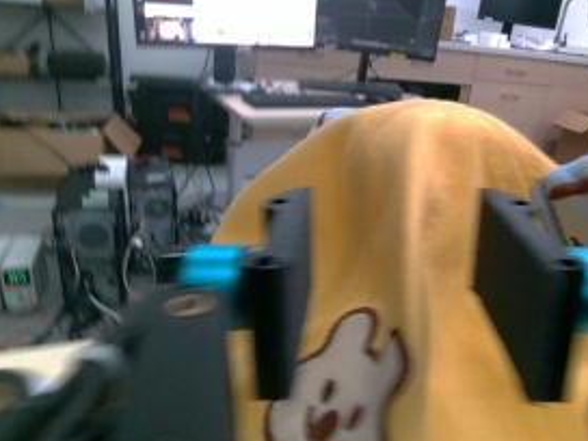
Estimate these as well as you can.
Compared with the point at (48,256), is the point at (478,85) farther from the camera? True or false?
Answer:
true
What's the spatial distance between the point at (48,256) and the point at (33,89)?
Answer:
1.57 m
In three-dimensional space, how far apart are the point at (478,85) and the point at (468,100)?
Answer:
0.11 m
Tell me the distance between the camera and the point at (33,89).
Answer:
2.79 m
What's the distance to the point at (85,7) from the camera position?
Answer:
2.54 m
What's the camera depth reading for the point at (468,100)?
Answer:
2.72 m
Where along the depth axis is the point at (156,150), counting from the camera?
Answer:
2.72 m
